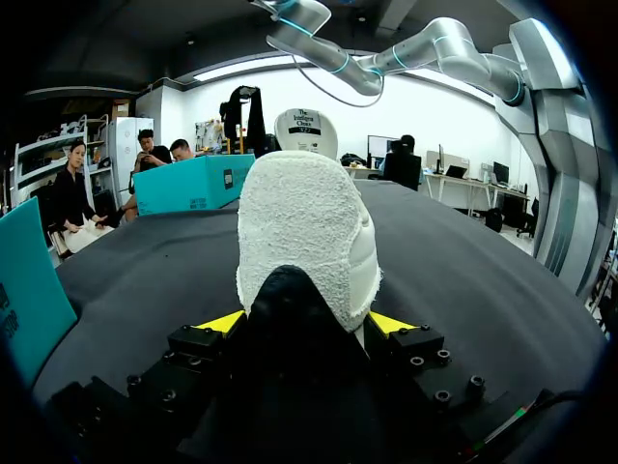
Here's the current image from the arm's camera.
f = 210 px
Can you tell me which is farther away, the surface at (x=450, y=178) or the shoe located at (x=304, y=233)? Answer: That's the surface at (x=450, y=178).
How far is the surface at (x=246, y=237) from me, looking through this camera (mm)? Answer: Approximately 86 mm.
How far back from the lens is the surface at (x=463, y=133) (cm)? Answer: 261.3 cm, roughly.
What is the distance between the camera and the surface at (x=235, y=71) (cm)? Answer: Close to 231.7 cm.
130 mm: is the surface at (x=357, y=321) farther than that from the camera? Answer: No
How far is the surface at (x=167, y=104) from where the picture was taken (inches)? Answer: Around 92.0 in.
